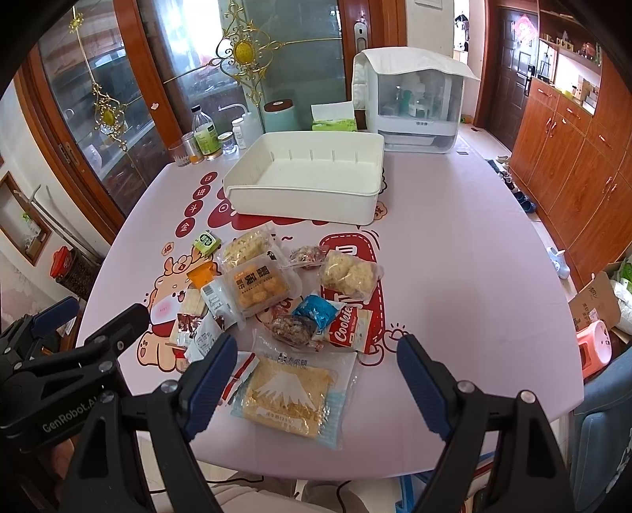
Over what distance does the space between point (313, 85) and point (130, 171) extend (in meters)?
1.437

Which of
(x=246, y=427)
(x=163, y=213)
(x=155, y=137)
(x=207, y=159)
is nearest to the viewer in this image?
(x=246, y=427)

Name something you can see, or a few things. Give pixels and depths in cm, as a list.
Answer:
- white rectangular plastic bin [304,205]: 43.0 cm
- heaped plastic snack packets [261,288]: 34.6 cm

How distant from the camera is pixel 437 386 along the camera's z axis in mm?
75

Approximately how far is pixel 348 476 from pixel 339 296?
0.267 meters

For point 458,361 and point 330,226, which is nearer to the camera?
point 458,361

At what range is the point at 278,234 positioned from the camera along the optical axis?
0.456 m

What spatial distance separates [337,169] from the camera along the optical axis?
21.88 inches

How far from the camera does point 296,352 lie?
0.312 meters

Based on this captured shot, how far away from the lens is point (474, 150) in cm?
58.9

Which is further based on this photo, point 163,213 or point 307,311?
point 163,213

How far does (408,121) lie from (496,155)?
91.29 inches

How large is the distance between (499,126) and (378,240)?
10.397ft

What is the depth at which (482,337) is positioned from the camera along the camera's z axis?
0.986ft

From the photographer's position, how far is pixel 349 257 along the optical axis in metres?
0.369

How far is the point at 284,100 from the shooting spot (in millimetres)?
587

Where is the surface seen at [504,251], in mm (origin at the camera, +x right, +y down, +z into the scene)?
(377, -39, 377)

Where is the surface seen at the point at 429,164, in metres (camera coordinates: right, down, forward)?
(0.297, -0.283, 0.546)
